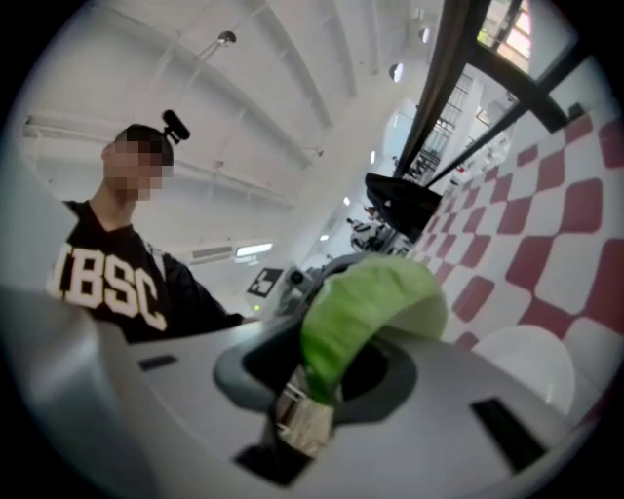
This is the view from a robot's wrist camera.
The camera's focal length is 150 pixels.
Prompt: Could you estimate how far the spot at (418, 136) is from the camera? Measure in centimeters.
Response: 43.4 centimeters

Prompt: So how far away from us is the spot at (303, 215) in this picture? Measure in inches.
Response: 195.9 inches

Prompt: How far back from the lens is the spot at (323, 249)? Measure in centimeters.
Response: 582.5 centimeters

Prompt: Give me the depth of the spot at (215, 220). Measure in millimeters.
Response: 2862 millimeters

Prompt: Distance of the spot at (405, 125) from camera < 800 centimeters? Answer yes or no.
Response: Yes

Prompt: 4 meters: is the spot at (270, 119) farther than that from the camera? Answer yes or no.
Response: No

